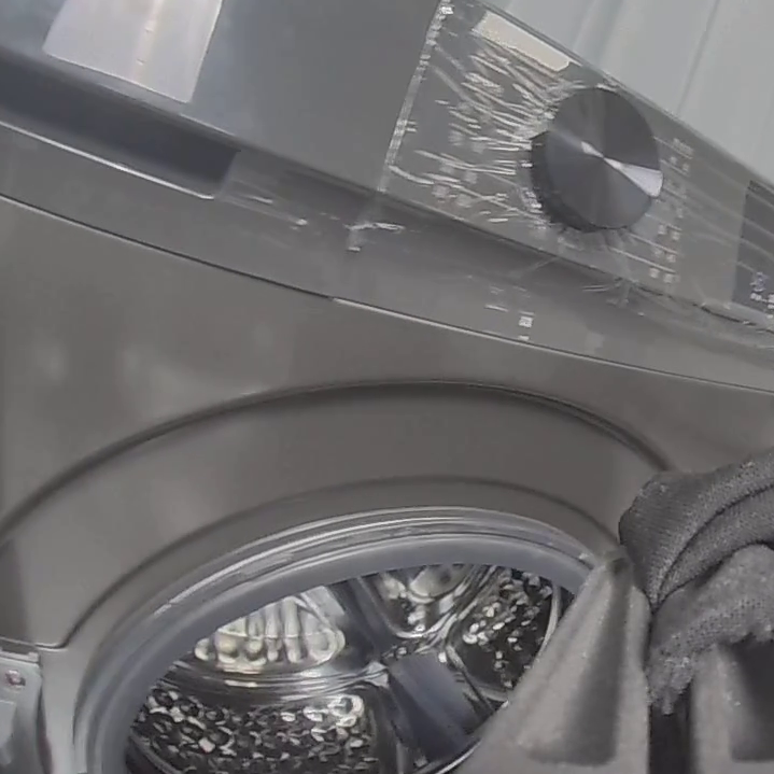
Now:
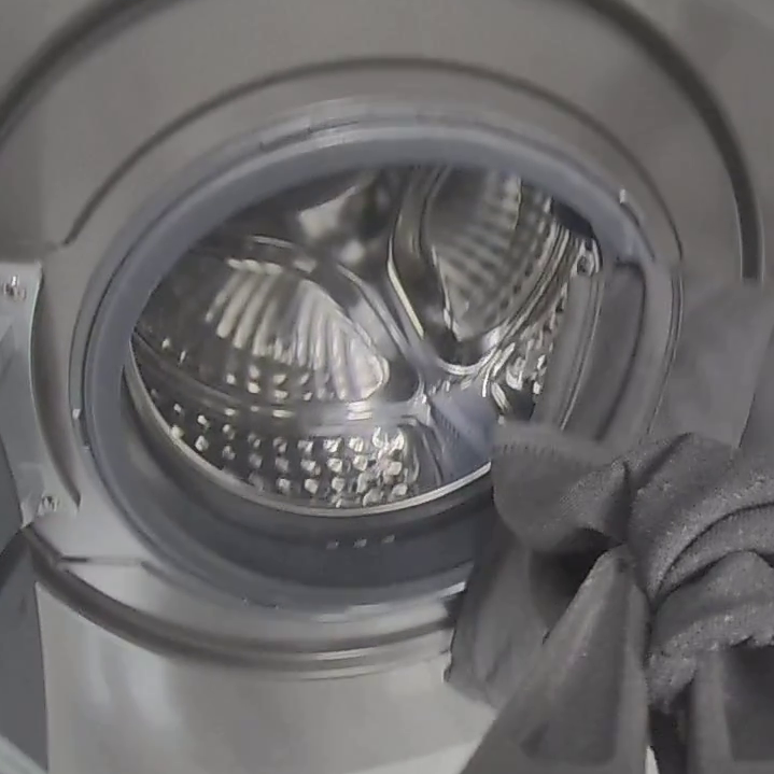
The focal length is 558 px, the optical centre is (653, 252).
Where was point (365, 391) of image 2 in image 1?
[321, 658]
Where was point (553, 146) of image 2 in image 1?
[515, 531]
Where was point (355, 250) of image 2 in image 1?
hidden
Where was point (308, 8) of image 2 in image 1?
[278, 451]
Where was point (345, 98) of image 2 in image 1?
[319, 523]
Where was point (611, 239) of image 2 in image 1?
[573, 591]
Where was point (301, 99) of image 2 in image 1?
[278, 528]
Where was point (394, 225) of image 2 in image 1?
hidden
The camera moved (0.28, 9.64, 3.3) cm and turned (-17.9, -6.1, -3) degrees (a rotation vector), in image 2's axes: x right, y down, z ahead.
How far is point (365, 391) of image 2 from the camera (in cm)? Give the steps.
Match in image 1: (321, 658)
Lens distortion: too large to triangulate
Depth ≈ 56.2 cm
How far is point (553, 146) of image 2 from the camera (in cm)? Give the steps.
Match in image 1: (515, 531)
Lens distortion: too large to triangulate
Depth ≈ 25.3 cm
